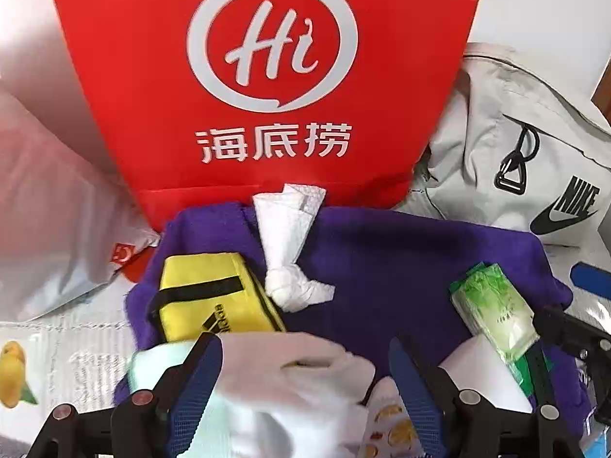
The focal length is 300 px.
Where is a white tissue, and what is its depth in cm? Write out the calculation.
Position in the image: (287, 214)
Opposite edges: (287, 184), (304, 307)
Size in pixels = sqrt((304 - 287)**2 + (307 - 184)**2) = 124 px
Real size ~ 8.7 cm
Distance = focal length * real size / size in pixels = 300 * 8.7 / 124 = 21.0 cm
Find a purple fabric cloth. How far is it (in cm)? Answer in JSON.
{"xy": [389, 266], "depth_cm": 23.5}
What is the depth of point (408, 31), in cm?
11.5
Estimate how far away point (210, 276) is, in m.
0.184
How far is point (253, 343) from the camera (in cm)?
16.0
